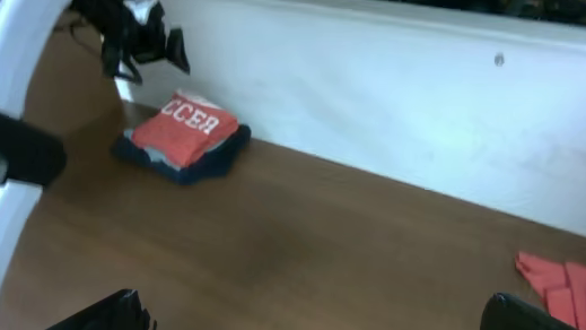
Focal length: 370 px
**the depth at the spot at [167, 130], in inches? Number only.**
35.1

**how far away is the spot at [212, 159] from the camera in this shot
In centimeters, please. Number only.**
92.7

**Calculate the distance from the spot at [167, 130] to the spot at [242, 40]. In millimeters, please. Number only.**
282

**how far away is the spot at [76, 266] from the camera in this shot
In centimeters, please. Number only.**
70.5

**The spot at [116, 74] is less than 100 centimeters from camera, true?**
yes

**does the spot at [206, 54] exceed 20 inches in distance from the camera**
yes

